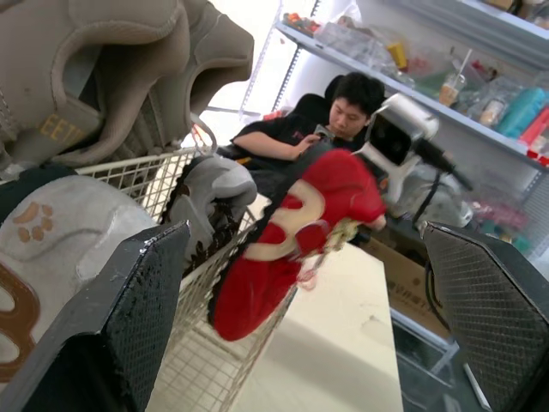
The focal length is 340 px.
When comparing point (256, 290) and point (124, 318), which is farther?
point (256, 290)

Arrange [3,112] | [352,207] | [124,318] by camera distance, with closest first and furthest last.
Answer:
[124,318] < [3,112] < [352,207]

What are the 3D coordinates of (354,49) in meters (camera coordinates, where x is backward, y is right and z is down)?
(-1.445, 0.338, -0.663)

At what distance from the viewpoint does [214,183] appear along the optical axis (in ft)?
0.838

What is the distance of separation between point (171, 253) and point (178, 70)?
126 millimetres

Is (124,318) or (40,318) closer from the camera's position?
(124,318)

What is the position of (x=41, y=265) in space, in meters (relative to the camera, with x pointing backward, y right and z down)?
(-0.136, -0.096, 0.025)

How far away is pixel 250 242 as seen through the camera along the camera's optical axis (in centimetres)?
23.2

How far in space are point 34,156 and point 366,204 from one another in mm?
186

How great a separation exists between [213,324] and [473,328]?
204 mm

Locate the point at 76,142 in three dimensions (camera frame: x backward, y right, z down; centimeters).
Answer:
(-17.6, -10.5, -3.2)

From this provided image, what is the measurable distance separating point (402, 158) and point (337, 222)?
0.389 ft

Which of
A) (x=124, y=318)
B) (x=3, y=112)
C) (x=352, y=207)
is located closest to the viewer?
(x=124, y=318)

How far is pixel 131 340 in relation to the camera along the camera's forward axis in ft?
0.212

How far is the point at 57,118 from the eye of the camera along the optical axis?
16.2 cm

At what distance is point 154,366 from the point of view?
2.93 inches

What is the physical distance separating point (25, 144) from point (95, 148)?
0.031m

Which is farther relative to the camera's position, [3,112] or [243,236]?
[243,236]

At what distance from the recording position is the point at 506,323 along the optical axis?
0.218 feet

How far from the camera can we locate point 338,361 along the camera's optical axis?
425 millimetres

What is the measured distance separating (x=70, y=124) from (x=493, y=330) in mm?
191

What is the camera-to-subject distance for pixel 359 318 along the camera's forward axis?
535 mm

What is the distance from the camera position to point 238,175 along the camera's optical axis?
0.859 ft
